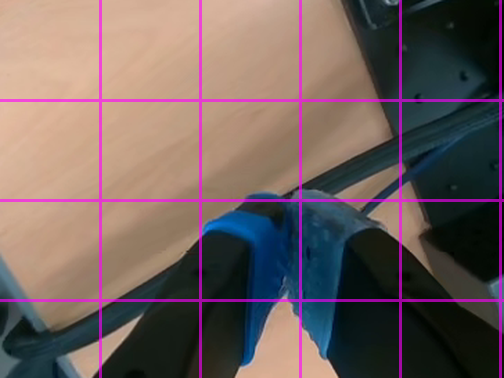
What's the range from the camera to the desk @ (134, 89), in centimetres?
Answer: about 29.4cm
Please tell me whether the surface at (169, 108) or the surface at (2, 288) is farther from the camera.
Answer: the surface at (2, 288)
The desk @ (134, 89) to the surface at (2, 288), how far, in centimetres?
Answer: about 84.8cm
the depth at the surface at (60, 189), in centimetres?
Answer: about 30.0cm
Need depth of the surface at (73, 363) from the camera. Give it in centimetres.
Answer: about 32.6cm
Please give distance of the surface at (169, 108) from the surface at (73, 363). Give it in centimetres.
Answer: about 16.6cm
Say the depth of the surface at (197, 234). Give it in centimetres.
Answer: about 32.0cm
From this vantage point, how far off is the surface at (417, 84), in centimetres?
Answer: about 31.4cm
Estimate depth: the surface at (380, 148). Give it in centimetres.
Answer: about 29.2cm
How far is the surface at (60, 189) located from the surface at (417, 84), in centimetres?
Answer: about 21.0cm
